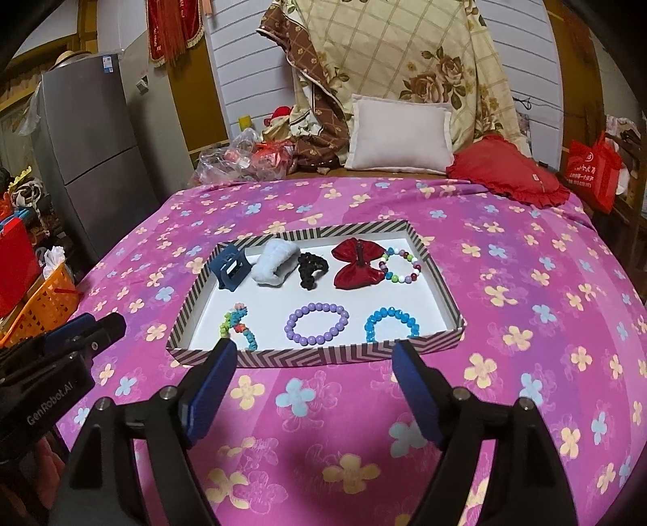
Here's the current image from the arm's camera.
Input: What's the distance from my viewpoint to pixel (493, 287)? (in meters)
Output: Looks like 0.277 meters.
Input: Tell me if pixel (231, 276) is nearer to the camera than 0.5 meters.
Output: yes
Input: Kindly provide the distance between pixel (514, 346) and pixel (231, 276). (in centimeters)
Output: I'd say 40.1 centimeters.
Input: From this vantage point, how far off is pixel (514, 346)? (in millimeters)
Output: Pixel (514, 346) sits about 204 millimeters away.
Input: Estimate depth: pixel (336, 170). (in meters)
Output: Pixel (336, 170) sits about 0.870 meters away.
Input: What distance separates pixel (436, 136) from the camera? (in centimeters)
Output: Roughly 71.7 centimeters.
